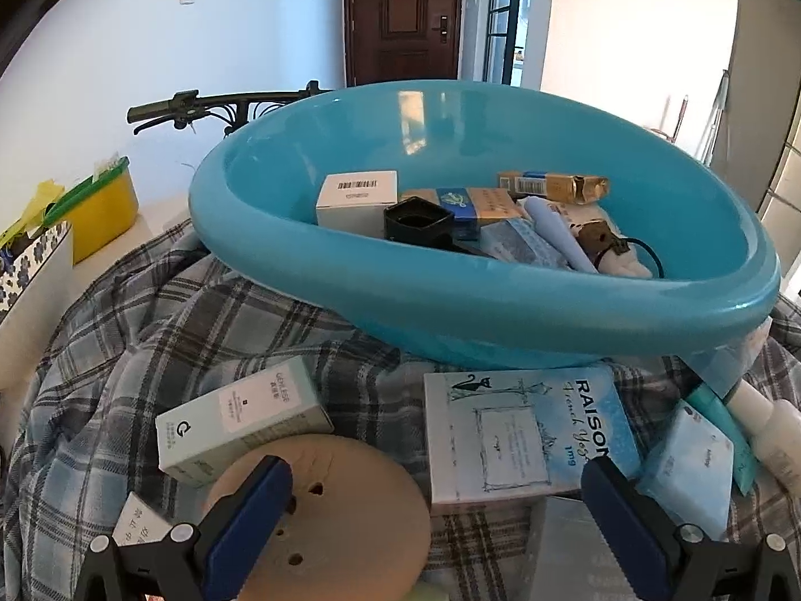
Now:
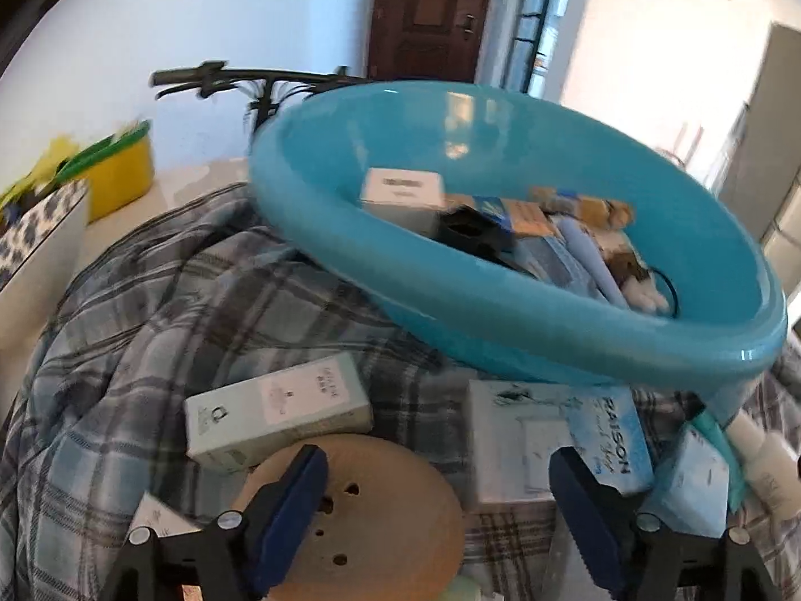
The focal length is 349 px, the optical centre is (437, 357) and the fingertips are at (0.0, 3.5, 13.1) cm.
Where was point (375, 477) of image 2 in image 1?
[340, 478]
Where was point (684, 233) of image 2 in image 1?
[663, 198]
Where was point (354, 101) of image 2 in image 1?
[302, 114]
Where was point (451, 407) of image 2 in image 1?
[411, 404]
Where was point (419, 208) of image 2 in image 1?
[372, 207]
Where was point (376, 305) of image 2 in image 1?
[332, 310]
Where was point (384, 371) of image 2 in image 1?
[342, 372]
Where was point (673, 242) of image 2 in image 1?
[652, 209]
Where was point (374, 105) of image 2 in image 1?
[324, 115]
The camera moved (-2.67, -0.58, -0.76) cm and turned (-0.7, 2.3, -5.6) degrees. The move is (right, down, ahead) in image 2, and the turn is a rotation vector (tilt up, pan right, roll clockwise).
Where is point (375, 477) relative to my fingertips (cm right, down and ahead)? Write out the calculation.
In image 1: (340, 478)
Lens distortion: too large to triangulate
Depth ~ 11.9 cm
Right of the camera ~ -2.2 cm
Down from the camera ~ 4.3 cm
From the fingertips = (right, down, depth) - fingertips = (-2.2, 4.3, 11.9) - (0.0, 3.5, 13.1) = (-2.2, 0.8, -1.2) cm
Between the fingers? maybe
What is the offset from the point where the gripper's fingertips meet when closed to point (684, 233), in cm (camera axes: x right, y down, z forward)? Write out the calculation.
In image 1: (663, 198)
Lens distortion: too large to triangulate
Depth ~ 22.4 cm
Right of the camera ~ 20.7 cm
Down from the camera ~ -10.4 cm
From the fingertips = (right, down, depth) - fingertips = (20.7, -10.4, 22.4) - (0.0, 3.5, 13.1) = (20.7, -13.9, 9.3) cm
Between the fingers? no
